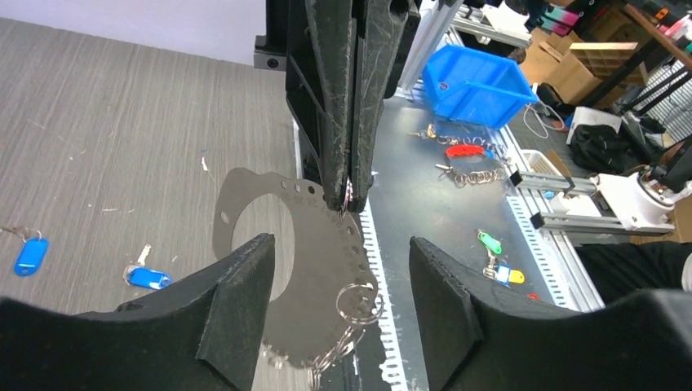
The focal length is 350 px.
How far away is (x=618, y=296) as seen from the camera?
835mm

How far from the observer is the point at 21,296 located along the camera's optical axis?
392 millimetres

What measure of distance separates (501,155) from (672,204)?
394 mm

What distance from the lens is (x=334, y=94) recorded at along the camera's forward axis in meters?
0.14

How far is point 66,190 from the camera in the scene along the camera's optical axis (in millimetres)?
475

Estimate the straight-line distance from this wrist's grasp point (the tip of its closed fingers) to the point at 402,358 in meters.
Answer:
0.41

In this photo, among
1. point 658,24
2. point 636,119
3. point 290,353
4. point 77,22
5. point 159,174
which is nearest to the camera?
point 290,353

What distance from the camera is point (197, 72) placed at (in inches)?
27.09

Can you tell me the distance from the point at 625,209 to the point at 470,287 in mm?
969

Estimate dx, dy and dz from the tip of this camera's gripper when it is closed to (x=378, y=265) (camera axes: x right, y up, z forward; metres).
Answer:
(0.054, -0.091, 0.415)

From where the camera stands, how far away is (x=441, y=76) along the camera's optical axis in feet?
3.01

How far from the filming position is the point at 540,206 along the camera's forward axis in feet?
2.60

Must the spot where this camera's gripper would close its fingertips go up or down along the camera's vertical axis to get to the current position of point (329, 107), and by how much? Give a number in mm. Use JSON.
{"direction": "up", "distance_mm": 53}

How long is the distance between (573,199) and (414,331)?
1.916ft

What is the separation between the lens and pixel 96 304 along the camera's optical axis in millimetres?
411

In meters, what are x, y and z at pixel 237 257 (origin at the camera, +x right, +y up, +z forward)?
(-0.034, -0.019, 0.111)

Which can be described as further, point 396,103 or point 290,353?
point 396,103

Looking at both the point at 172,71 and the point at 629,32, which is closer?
the point at 172,71

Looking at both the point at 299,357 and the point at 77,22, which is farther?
the point at 77,22

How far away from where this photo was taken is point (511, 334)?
56 millimetres

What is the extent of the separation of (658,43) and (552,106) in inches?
29.58

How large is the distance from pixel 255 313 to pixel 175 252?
41.4 centimetres

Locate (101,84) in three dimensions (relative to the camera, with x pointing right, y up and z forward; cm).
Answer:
(-41.8, 19.4, 59.7)

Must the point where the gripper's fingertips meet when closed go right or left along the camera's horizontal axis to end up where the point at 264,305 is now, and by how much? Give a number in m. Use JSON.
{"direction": "left", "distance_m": 0.027}

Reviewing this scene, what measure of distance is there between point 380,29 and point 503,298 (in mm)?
106

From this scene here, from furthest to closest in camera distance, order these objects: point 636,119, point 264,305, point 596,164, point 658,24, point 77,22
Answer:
1. point 636,119
2. point 596,164
3. point 658,24
4. point 77,22
5. point 264,305

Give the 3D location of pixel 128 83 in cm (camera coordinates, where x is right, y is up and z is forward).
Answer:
(-38.3, 20.2, 61.6)
